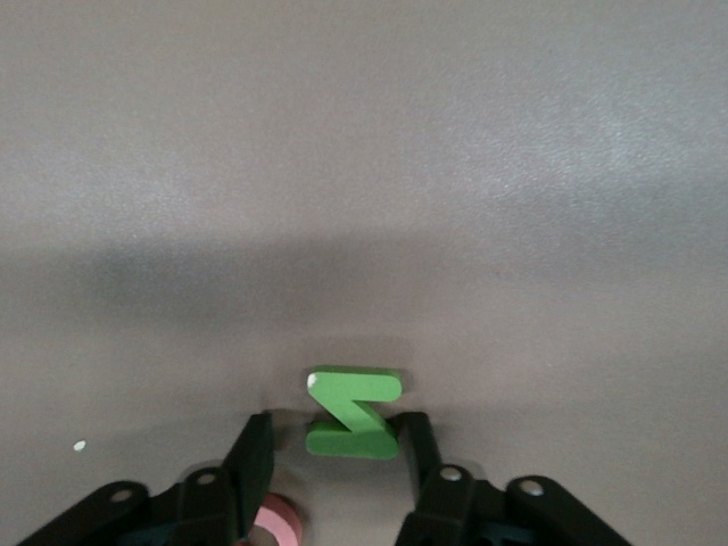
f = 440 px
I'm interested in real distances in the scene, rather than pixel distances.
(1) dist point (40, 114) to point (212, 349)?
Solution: 100 mm.
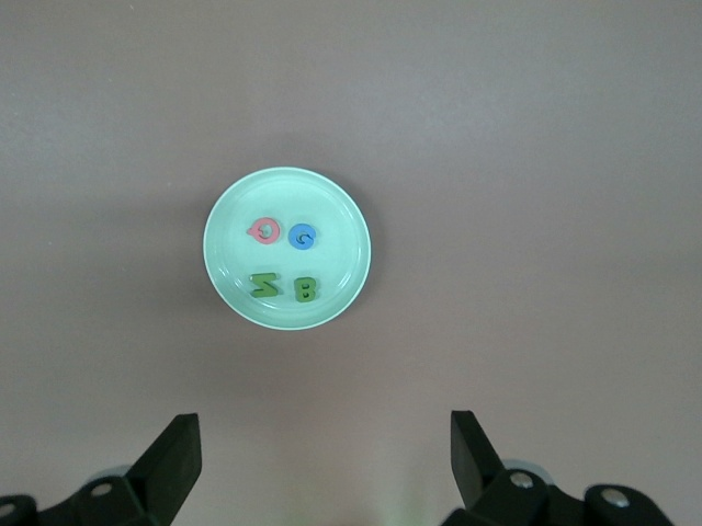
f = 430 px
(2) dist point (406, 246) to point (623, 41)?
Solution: 331 mm.
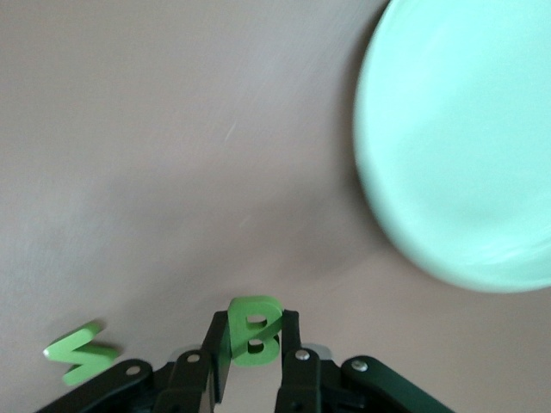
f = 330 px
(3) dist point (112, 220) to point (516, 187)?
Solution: 240 mm.
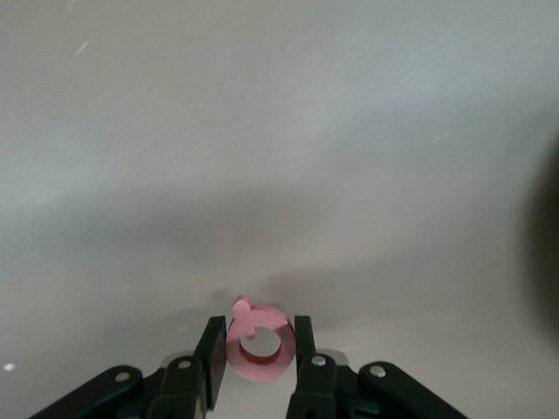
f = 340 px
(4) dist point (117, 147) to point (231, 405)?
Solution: 158 mm.
